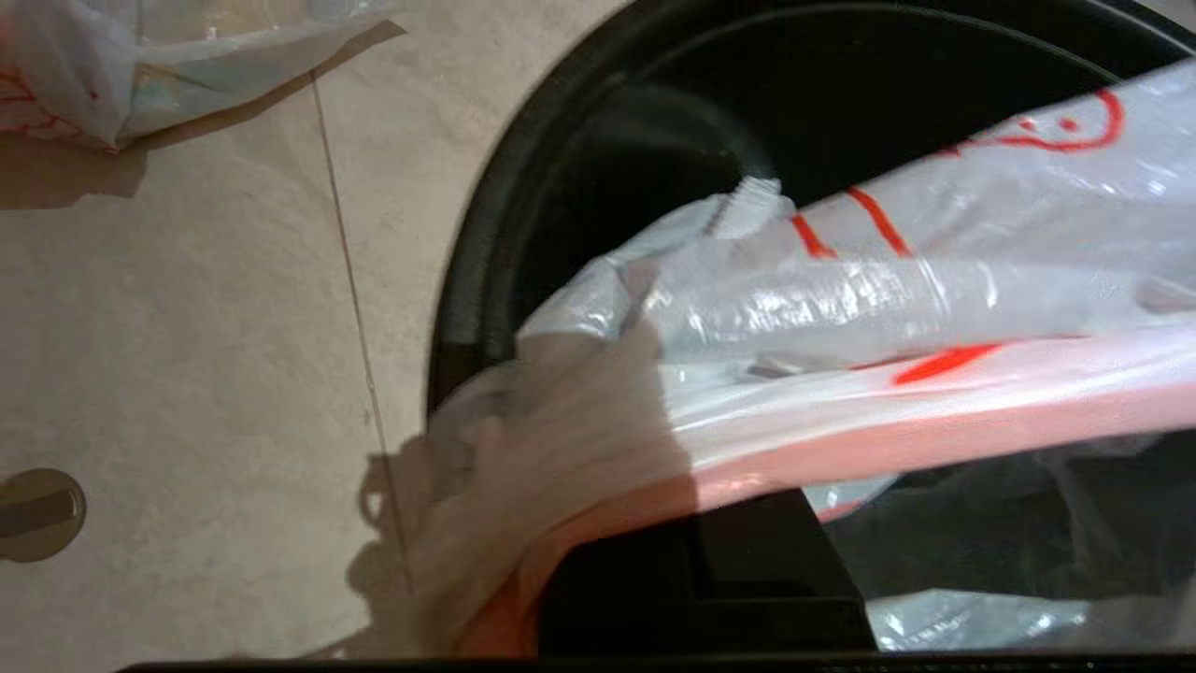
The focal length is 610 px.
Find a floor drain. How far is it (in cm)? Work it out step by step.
Location: (37, 515)
Endpoints: (43, 468), (43, 559)
Size in the image = 559 - 468 = 91 px
Physical size ~ 5.9 cm
Distance = focal length * physical size / size in the image = 610 * 5.9 / 91 = 39.5 cm
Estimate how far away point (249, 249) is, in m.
0.448
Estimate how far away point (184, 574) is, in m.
0.400
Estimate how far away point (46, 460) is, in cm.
40.3
